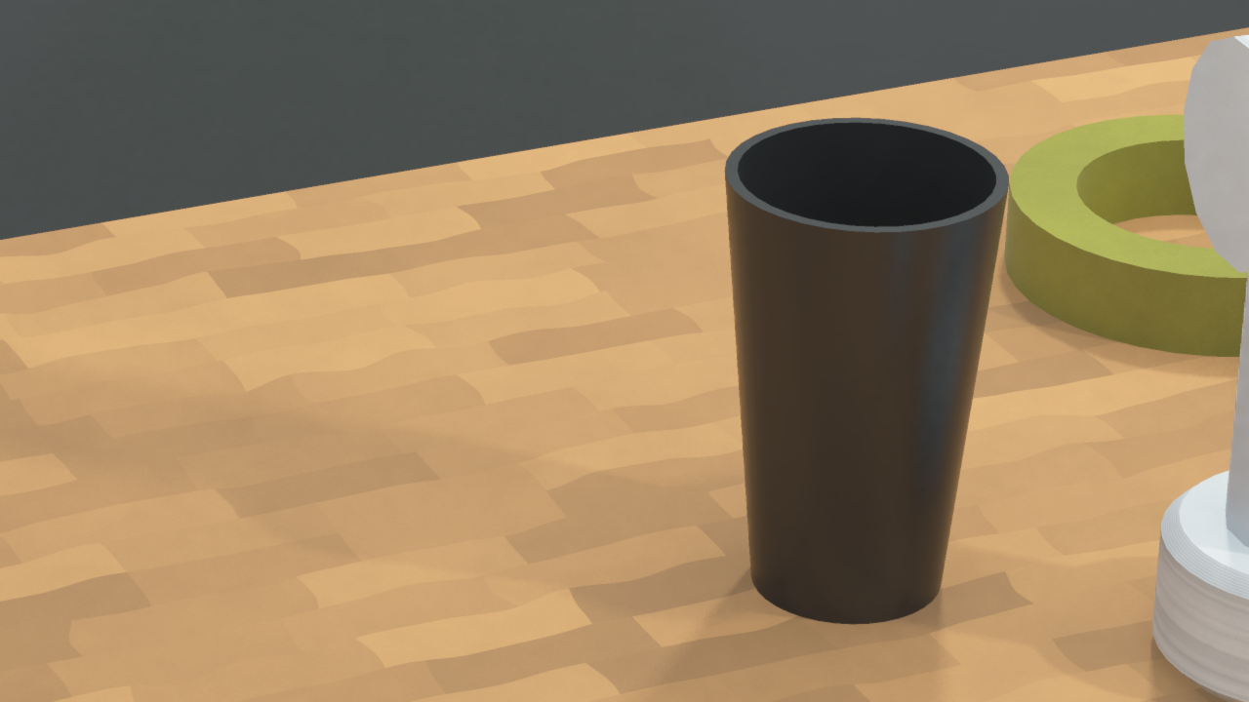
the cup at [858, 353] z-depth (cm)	101.6
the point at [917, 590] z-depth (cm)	105.8
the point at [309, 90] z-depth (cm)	322.8
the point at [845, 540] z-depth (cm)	104.3
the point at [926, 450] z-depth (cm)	103.6
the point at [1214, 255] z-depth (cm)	119.6
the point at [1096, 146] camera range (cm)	126.2
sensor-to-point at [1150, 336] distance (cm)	119.6
